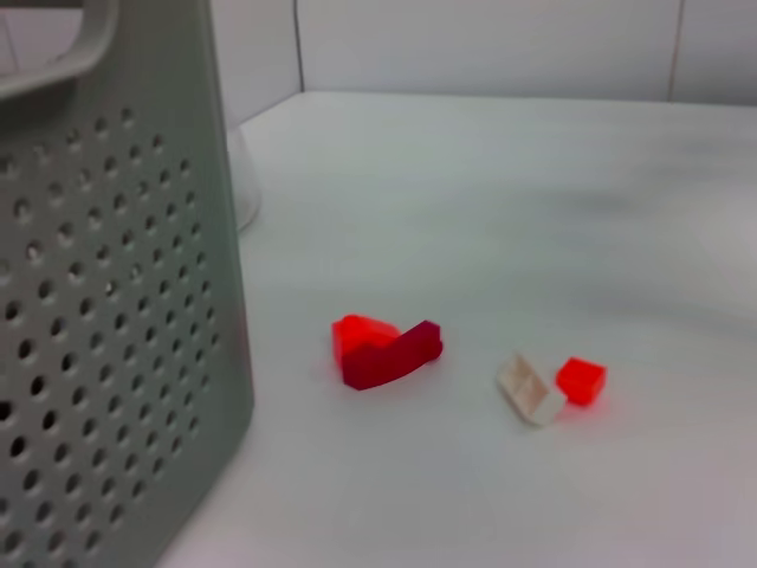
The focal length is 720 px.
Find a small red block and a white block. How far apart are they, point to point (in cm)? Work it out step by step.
Small red block: at (580, 379), depth ≈ 29.4 cm
White block: at (531, 392), depth ≈ 29.1 cm
Difference in the image plane ≈ 2.1 cm
Depth difference = 29.4 − 29.1 = 0.3 cm
Total distance = √(difference in the image plane² + depth difference²) = √(2.1² + 0.3²) = 2.1 cm
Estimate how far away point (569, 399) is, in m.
0.297
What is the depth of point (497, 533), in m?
0.241
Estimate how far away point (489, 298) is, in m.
0.380
